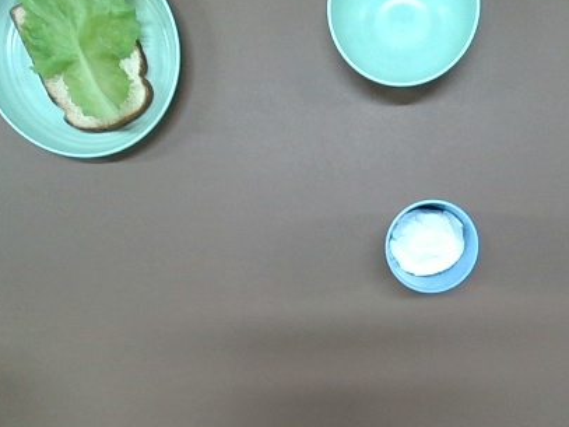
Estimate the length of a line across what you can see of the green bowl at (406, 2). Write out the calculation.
Physical size ≈ 13.6 cm
Opposite edges: (327, 16), (478, 16)
Apparent size = 478 − 327 = 151 px
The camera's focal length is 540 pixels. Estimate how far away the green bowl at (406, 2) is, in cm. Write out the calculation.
Depth = focal length × physical size ÷ apparent size = 540 × 13.6 ÷ 151 = 48.6 cm
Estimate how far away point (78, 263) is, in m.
0.577
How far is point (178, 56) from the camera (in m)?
0.523
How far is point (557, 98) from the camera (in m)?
0.534
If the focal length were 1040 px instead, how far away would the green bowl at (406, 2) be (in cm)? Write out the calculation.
Depth = focal length × physical size ÷ apparent size = 1040 × 13.6 ÷ 151 = 93.7 cm
